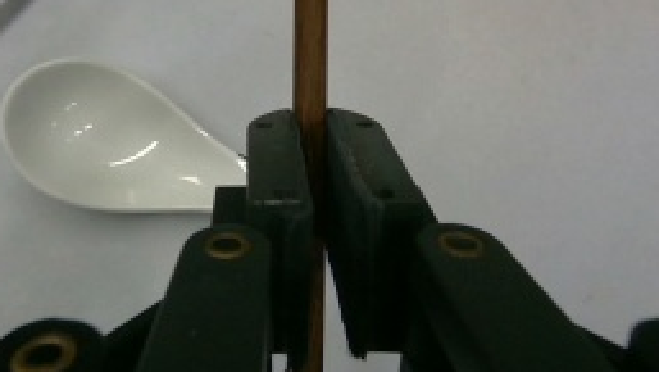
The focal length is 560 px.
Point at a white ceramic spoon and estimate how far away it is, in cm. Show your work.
Location: (106, 147)
Endpoints: (104, 209), (140, 81)
Span in the image = √((140 - 104)² + (209 - 81)²) = 133 px
Physical span ≈ 4.0 cm
Distance = focal length · physical span / span in the image = 560 · 4.0 / 133 = 16.8 cm
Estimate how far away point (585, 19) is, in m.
0.197
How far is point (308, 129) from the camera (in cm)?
9.5
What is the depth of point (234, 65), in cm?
18.7
